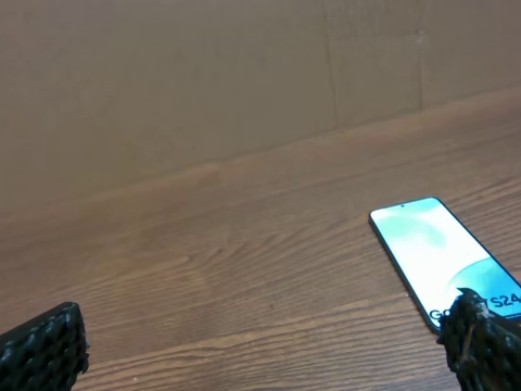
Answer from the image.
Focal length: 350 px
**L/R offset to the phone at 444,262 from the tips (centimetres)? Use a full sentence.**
The lateral move that lines the hand up with the phone at 444,262 is 16.0cm right.

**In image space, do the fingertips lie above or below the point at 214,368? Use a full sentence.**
In the image, the fingertips are above the point at 214,368.

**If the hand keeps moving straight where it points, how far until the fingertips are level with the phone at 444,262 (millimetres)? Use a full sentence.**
Only counting the approach direction, the phone at 444,262 is forward of the fingertip plane by 172mm.

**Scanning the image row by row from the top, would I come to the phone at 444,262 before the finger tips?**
Yes.

